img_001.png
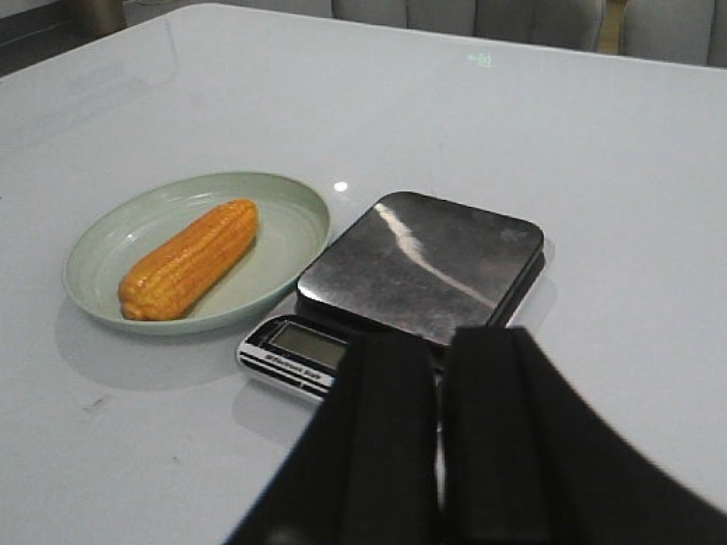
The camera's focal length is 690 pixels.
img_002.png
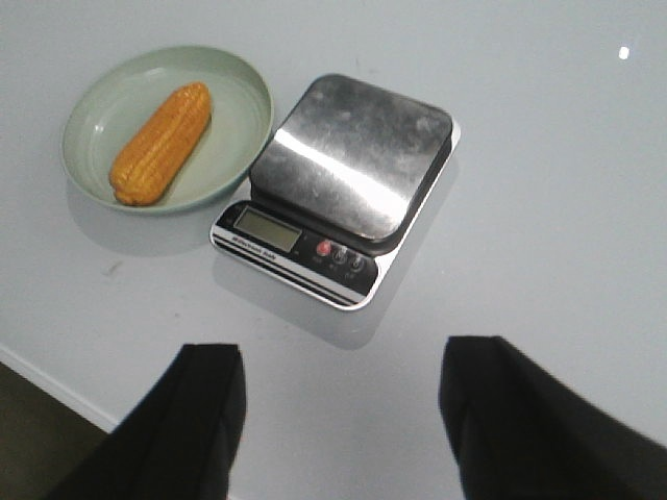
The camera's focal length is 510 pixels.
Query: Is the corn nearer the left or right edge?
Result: left
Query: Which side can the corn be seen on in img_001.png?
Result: left
